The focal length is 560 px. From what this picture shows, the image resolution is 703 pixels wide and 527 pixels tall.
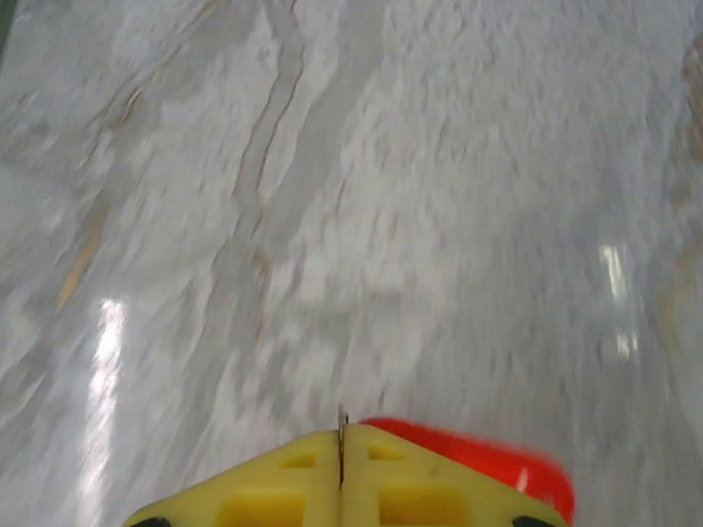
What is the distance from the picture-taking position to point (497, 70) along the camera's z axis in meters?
0.157

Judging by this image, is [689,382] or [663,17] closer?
[689,382]

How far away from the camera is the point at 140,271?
12.8cm

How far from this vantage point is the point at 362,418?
0.119 m

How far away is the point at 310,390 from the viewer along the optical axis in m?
0.120

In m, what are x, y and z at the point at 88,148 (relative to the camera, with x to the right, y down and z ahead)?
(-0.068, -0.030, 0.140)

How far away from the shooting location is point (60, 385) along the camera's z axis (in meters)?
0.117

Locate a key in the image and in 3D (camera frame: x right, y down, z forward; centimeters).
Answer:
[491,463], at (2.7, 3.9, 10.9)

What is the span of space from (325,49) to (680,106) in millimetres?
101

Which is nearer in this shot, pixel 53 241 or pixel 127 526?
pixel 127 526

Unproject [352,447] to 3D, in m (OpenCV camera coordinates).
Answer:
(0.000, 0.027, 0.083)

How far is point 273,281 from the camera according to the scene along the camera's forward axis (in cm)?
12.9

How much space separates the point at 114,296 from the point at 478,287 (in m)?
0.084

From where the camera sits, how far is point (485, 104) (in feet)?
0.499

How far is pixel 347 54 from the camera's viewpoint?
0.156 meters

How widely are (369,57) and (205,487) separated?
4.87 inches

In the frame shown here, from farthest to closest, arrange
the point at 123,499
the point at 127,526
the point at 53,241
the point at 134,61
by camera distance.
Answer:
the point at 134,61
the point at 53,241
the point at 123,499
the point at 127,526

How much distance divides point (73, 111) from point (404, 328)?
0.104 metres
